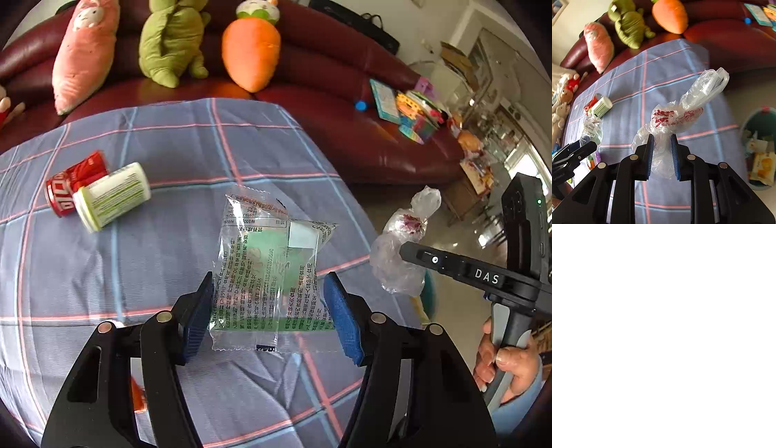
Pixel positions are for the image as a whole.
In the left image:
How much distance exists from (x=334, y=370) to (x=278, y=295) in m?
0.171

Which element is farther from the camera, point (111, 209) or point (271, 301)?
point (111, 209)

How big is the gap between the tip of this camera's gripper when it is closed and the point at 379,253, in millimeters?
114

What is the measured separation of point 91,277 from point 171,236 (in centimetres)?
10.9

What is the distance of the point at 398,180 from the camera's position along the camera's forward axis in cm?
80.3

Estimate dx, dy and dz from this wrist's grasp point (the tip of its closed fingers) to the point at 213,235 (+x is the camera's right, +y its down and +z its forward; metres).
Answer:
(-0.065, -0.022, 0.109)

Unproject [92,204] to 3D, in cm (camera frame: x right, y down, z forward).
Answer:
(-18.1, -2.0, 16.0)

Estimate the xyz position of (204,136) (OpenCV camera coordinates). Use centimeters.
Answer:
(-11.4, -15.2, 33.5)

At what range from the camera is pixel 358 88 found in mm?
997

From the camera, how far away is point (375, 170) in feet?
2.260

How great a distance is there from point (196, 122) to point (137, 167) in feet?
0.657

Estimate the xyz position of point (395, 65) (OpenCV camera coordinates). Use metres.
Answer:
(0.842, -1.073, 0.938)

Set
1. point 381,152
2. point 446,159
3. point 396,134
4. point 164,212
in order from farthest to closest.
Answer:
point 446,159 > point 396,134 > point 381,152 > point 164,212

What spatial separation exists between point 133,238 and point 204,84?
2.044 ft

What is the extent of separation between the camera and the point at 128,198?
0.630 ft

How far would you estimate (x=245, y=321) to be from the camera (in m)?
0.093

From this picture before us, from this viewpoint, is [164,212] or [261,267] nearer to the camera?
[261,267]

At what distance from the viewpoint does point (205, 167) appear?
295 mm

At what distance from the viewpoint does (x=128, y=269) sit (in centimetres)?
18.5

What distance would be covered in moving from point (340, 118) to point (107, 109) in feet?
2.602

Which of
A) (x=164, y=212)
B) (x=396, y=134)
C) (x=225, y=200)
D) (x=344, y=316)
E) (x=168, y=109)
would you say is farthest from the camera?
(x=396, y=134)

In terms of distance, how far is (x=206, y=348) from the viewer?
17.0 centimetres

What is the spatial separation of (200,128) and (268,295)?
0.350 meters

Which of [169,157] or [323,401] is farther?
[169,157]

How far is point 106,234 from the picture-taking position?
0.636 feet

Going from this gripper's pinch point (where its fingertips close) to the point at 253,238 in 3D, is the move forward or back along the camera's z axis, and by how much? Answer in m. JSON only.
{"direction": "back", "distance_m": 0.022}

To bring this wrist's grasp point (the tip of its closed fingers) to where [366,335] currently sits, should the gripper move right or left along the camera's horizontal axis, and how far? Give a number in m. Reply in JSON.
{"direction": "right", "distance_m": 0.035}
